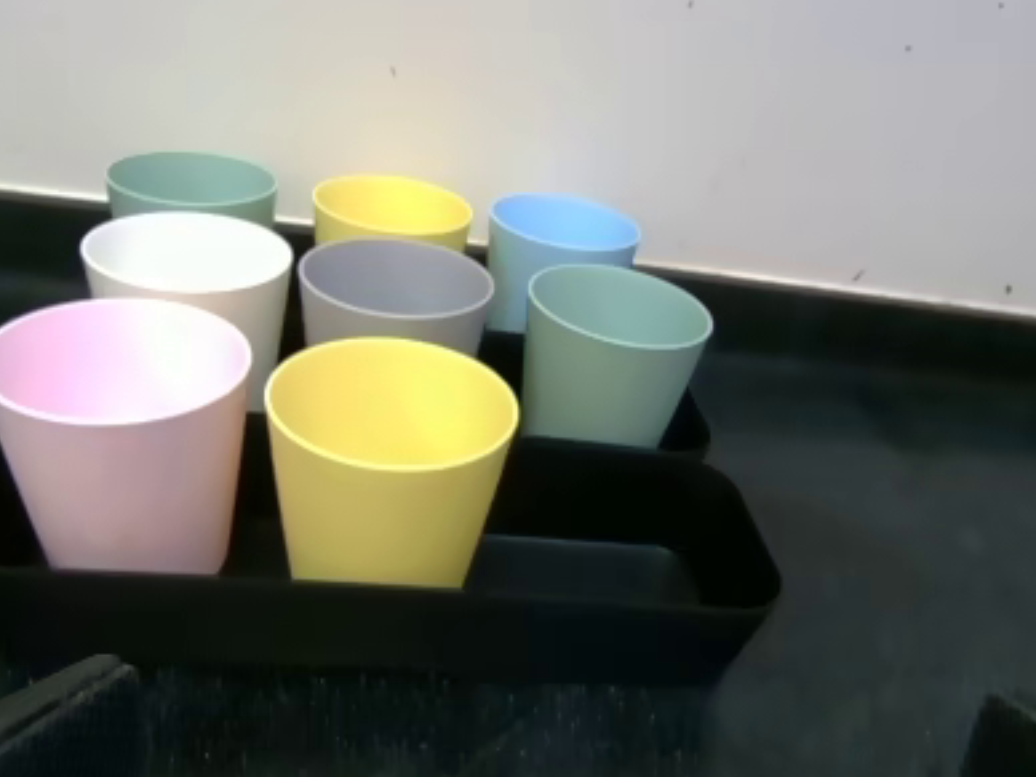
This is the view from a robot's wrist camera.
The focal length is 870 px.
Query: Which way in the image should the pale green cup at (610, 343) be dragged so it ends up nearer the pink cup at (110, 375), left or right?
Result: left
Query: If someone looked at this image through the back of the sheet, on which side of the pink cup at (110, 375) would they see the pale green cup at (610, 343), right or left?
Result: left
